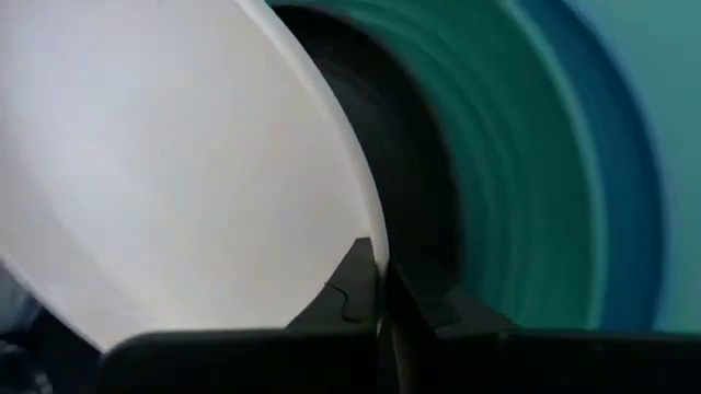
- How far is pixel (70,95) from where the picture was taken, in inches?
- 5.3 in or so.
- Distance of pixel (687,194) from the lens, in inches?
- Around 4.5 in.
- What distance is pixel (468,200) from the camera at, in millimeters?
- Maybe 146 mm.
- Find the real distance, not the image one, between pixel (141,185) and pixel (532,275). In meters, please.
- About 0.158 m apart.
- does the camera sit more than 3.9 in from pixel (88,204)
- yes
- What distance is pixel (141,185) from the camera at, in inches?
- I'd say 5.6 in.
